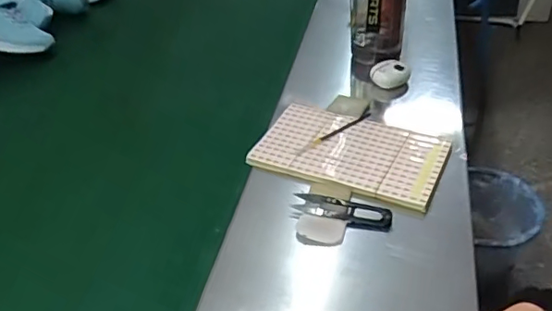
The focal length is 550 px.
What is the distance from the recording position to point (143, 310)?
0.509 meters

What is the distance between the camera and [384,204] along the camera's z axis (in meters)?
0.564

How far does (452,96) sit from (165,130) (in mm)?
417

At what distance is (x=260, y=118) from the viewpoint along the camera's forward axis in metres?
0.859

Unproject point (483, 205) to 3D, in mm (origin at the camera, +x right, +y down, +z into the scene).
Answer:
(486, 118, 1267)

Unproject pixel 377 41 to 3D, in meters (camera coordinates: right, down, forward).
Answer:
(0.149, -0.167, 0.793)

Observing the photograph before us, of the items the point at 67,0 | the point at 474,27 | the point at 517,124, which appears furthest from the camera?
the point at 474,27

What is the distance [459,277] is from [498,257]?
730 millimetres

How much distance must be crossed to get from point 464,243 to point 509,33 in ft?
7.075

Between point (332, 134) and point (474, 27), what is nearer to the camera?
point (332, 134)

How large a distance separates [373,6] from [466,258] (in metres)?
0.363

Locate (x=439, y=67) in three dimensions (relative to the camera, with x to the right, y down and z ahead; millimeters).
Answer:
(240, -130, 793)

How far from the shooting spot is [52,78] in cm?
95.1

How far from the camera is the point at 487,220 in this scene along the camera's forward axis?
1.255 meters

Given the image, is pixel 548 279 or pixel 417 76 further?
pixel 548 279

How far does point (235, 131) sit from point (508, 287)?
71.4 cm

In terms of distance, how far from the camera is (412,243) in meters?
0.530

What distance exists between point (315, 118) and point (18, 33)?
0.550 meters

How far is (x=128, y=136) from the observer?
2.747 feet

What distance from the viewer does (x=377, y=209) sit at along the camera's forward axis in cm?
55.4

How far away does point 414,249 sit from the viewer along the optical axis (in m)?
0.525

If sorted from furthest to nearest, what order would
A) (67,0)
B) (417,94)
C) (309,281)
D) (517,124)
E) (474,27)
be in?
(474,27) > (517,124) > (67,0) > (417,94) > (309,281)

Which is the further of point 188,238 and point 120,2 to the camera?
point 120,2
